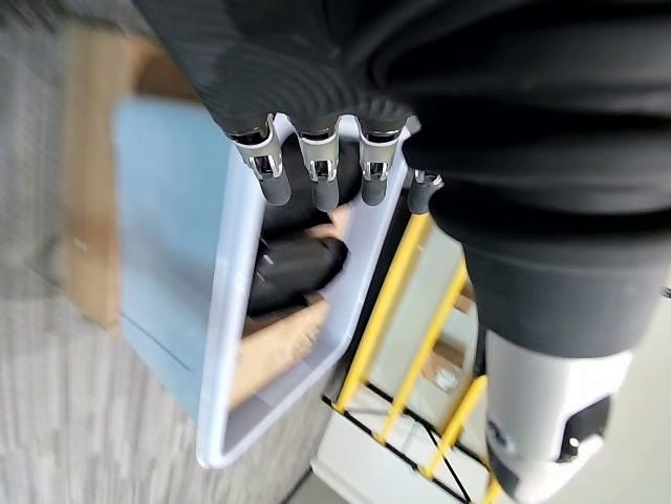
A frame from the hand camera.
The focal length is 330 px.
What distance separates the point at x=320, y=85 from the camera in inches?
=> 3.1
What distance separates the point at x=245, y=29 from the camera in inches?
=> 2.5
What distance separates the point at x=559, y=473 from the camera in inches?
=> 2.8
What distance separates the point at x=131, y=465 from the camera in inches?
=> 34.4
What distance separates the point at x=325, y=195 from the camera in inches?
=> 7.0
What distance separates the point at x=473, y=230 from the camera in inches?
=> 2.4
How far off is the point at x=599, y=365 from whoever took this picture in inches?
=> 2.3
